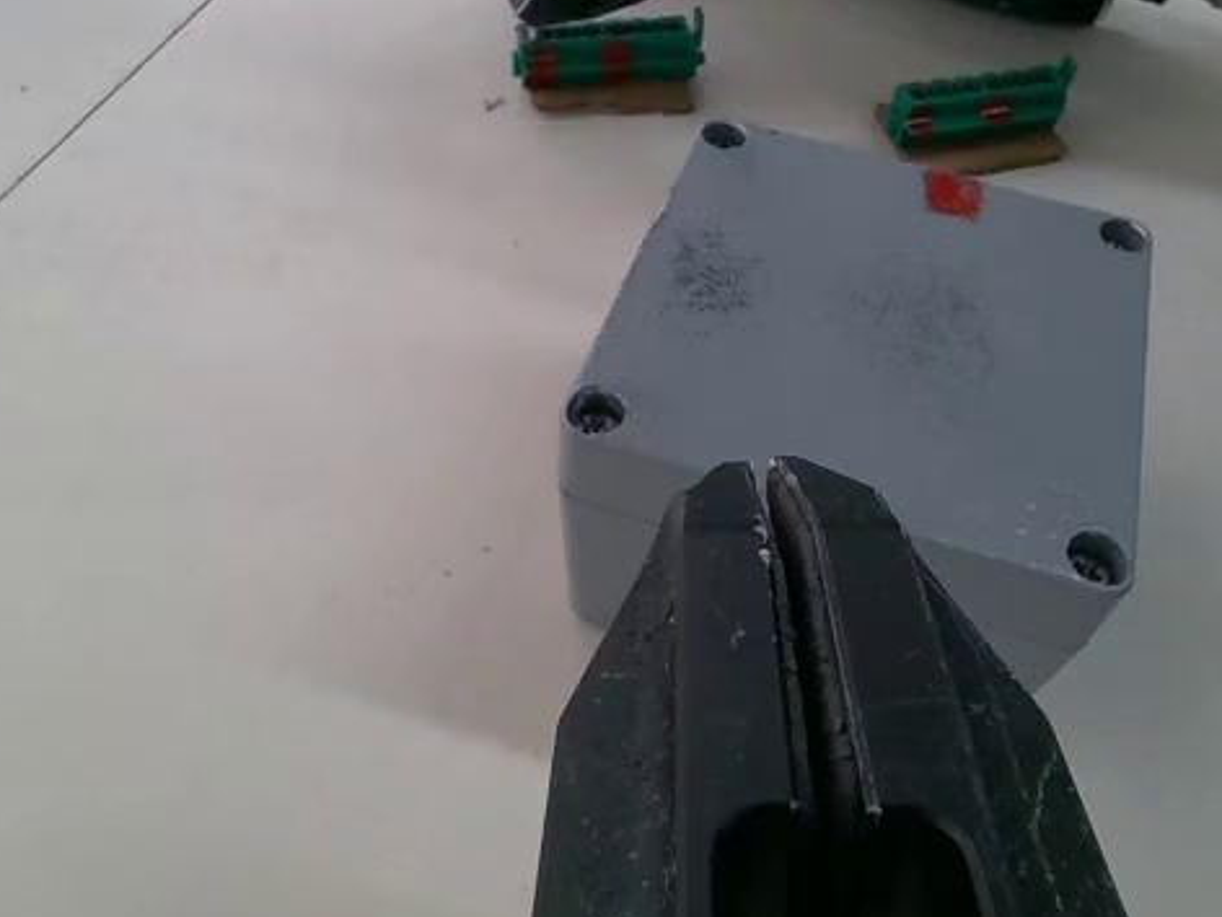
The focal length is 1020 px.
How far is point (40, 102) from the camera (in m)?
0.23
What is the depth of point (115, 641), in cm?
15.3
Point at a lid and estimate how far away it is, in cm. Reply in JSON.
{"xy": [894, 340], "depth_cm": 13.6}
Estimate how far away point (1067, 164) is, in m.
0.24
